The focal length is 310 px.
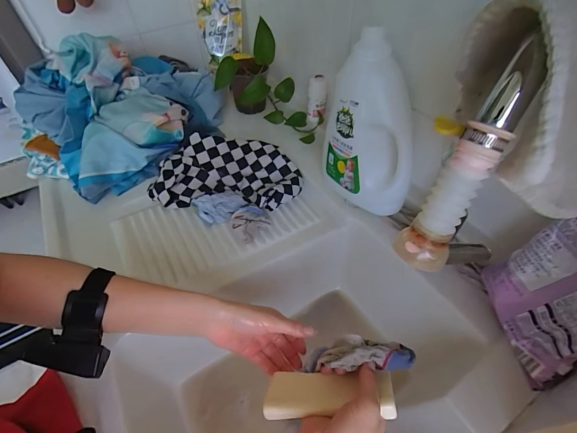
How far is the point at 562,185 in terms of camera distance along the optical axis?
249 mm

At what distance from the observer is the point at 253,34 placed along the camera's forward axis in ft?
3.283

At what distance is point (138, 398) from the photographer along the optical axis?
474 mm

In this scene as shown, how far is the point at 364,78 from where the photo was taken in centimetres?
43.6

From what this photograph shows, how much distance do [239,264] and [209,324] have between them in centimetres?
16.5

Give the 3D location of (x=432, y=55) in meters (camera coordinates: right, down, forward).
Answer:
(0.286, -0.322, 0.610)

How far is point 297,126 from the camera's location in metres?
0.747

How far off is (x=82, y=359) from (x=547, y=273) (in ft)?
1.710

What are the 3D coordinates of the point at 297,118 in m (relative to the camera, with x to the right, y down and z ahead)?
(0.023, -0.234, 0.731)

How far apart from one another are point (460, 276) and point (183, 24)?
3.280 feet

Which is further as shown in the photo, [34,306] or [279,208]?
[279,208]

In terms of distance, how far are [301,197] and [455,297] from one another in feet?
1.041

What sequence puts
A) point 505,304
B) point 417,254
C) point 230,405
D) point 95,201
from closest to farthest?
point 417,254 < point 505,304 < point 230,405 < point 95,201

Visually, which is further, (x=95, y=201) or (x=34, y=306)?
(x=95, y=201)

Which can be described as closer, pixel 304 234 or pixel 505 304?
pixel 505 304

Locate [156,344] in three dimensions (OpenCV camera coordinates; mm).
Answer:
(-213, 206, 500)

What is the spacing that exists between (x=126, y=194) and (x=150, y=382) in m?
0.355

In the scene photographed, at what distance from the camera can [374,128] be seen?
18.46 inches

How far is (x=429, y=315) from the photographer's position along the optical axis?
49.3cm

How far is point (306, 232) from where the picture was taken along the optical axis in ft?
1.840

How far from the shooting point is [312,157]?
744mm

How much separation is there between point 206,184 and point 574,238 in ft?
1.815

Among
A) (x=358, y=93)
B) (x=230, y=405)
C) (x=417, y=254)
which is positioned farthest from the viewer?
(x=230, y=405)
